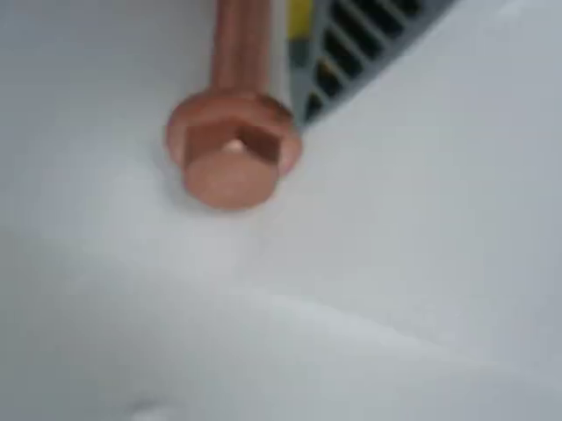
I'd like the distance from the camera to the surface at <143, 223>. Report lengths in cm. Answer in a sentence.
Answer: The range from the camera to the surface at <143, 223> is 14.3 centimetres.
Q: distance between the surface at <73, 50> and the surface at <349, 118>? Report lengths in cm. Answer in a sentence.
Answer: The direct distance between the surface at <73, 50> and the surface at <349, 118> works out to 8.8 centimetres.
What depth does the camera see the surface at <480, 121> at? Report lengths in cm. Answer in a sentence.
Answer: The distance from the camera to the surface at <480, 121> is 14.0 centimetres.
distance from camera to the surface at <190, 48>? Report lengths in cm. Tell me briefly.
Answer: The surface at <190, 48> is at a depth of 12.1 centimetres.
Can you tell how far the surface at <421, 105> is from the camera? Report lengths in cm. Answer in a sentence.
Answer: In camera coordinates, the surface at <421, 105> has a depth of 13.6 centimetres.
Please tell me the depth of the surface at <349, 118> as seen from the camera. Report lengths in cm. Answer in a sentence.
Answer: The camera sees the surface at <349, 118> at a depth of 13.5 centimetres.
Please tell me the depth of the surface at <32, 177> as seen from the camera. Report lengths in cm. Tell me briefly.
Answer: The surface at <32, 177> sits 13.1 centimetres from the camera.
